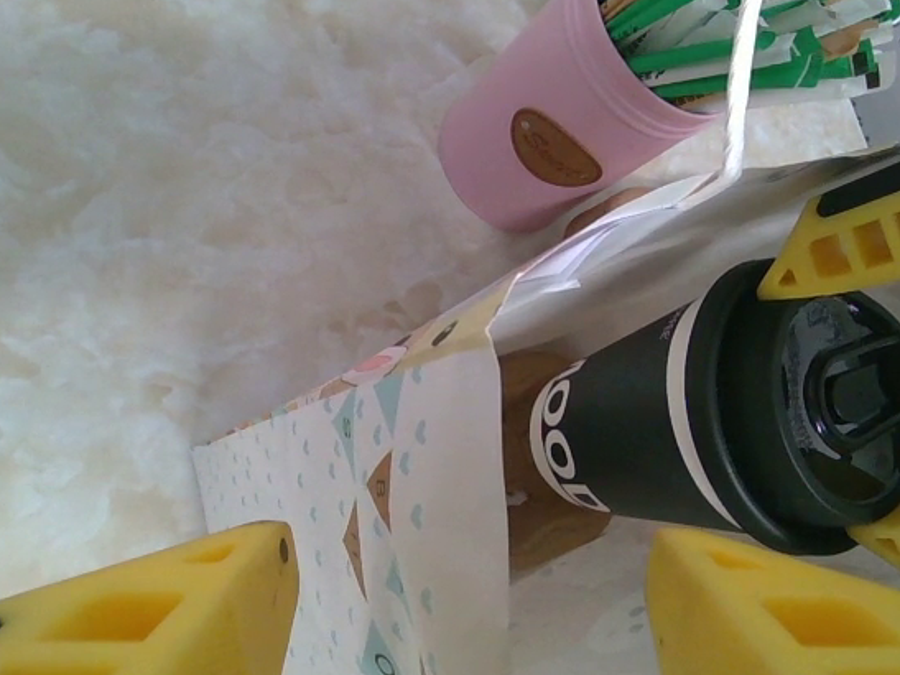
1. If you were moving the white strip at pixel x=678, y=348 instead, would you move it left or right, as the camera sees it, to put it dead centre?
left
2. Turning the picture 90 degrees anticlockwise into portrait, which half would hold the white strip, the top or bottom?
top
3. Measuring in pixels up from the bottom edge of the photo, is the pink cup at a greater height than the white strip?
yes
